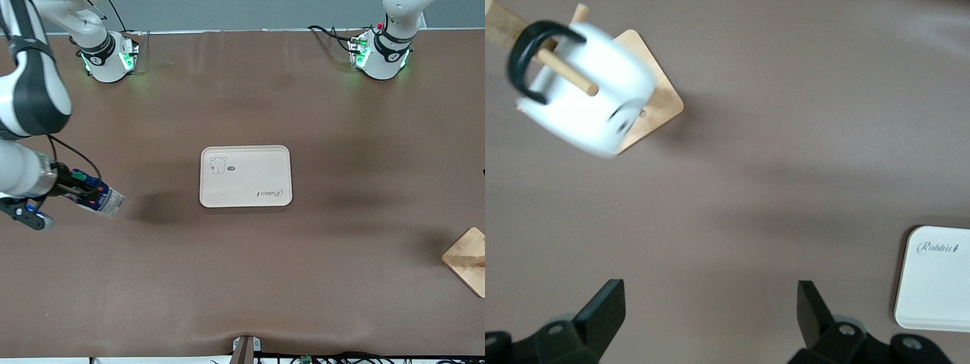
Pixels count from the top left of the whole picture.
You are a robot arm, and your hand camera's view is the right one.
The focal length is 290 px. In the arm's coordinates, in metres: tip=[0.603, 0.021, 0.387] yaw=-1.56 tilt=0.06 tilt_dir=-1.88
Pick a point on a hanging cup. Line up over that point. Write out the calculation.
Hanging cup: pixel (603, 117)
Going straight down, the gripper lands at: (713, 196)
Gap right in the image: about -0.087 m
Gap up in the image: about 0.111 m
Image right, in the arm's axes = (cos(yaw), sin(yaw)) = (cos(-1.56), sin(-1.56)) = (0.011, -1.000)
Image up, in the arm's axes = (-sin(yaw), cos(yaw)) = (1.000, 0.011)
Move = gap right * image right + gap up * image up = -0.087 * (0.011, -1.000) + 0.111 * (1.000, 0.011) = (0.110, 0.088) m
Target = tip + move = (0.603, 0.021) + (0.110, 0.088) = (0.713, 0.109) m
Distance to move = sqrt(0.110^2 + 0.088^2) = 0.141 m
Already lined up (within 0.02 m)? 0.141 >= 0.02, so no
